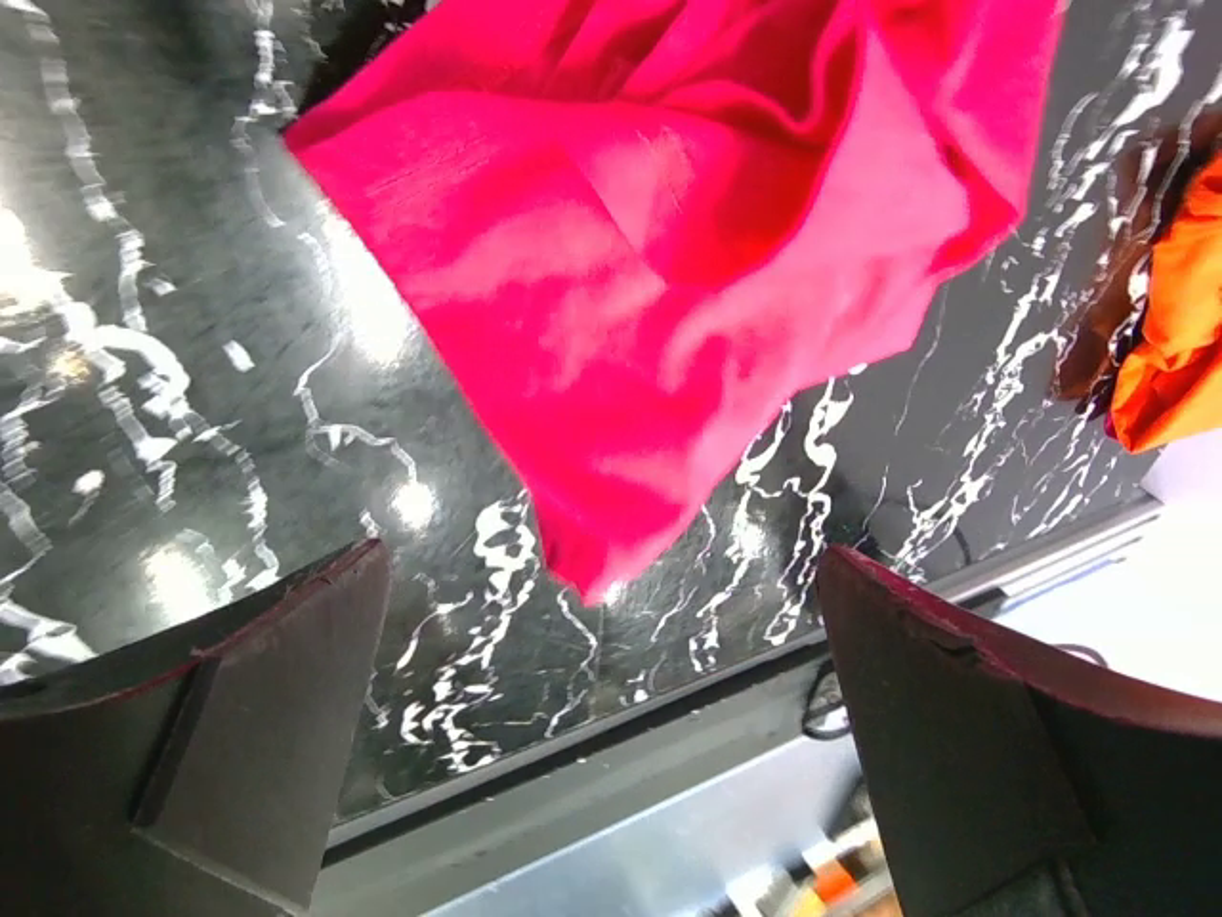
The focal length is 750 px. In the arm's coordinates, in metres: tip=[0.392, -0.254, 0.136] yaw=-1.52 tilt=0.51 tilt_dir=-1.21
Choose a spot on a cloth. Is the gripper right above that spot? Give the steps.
Cloth: at (652, 214)
Spot straight below the gripper: (443, 324)
Error right in the image ~ 0.050 m
Error up in the image ~ 0.037 m
Image right, in the arm's axes = (cos(yaw), sin(yaw)) = (cos(-1.52), sin(-1.52)) = (0.051, -0.999)
Image up, in the arm's axes = (-sin(yaw), cos(yaw)) = (0.999, 0.051)
Move = error right * image right + error up * image up = 0.050 * (0.051, -0.999) + 0.037 * (0.999, 0.051) = (0.040, -0.048) m
Goal = tip + move = (0.392, -0.254) + (0.040, -0.048) = (0.432, -0.302) m
Distance to move = sqrt(0.040**2 + (-0.048)**2) = 0.062 m
Lined up (within 0.02 m)? 0.062 >= 0.02, so no
